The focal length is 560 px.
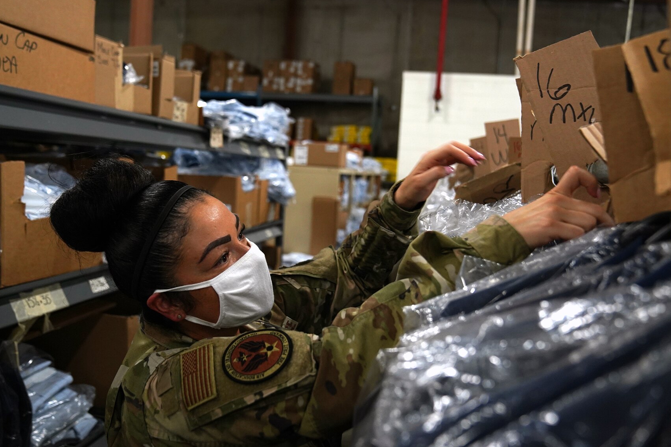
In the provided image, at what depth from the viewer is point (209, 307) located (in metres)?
1.16

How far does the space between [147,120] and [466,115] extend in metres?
3.03

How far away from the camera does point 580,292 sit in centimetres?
60

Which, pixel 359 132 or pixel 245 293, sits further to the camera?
pixel 359 132

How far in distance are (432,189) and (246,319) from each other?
19.2 inches

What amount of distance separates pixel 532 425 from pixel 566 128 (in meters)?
0.58

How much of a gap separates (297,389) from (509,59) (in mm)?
7579

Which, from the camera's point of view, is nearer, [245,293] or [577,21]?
[245,293]

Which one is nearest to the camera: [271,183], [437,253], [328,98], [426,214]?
[437,253]

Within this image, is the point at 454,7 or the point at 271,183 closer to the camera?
the point at 271,183

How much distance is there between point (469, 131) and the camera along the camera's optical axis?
4.56 metres

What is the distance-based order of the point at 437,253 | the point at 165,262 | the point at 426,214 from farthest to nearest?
1. the point at 426,214
2. the point at 165,262
3. the point at 437,253

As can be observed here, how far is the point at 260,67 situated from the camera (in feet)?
26.6

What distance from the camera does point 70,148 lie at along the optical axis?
2781 millimetres

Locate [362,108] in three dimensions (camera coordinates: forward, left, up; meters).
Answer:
(7.85, -0.37, 1.59)

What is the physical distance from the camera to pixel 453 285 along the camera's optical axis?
81 cm

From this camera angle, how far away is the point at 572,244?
2.33ft

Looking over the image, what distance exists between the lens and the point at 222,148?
115 inches

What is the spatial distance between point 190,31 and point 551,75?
801cm

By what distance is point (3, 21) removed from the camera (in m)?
1.51

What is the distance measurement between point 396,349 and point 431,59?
7.62 meters

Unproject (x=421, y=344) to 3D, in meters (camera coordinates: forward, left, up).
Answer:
(0.60, -0.09, -0.13)

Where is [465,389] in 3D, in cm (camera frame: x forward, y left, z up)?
(52, -12, -15)
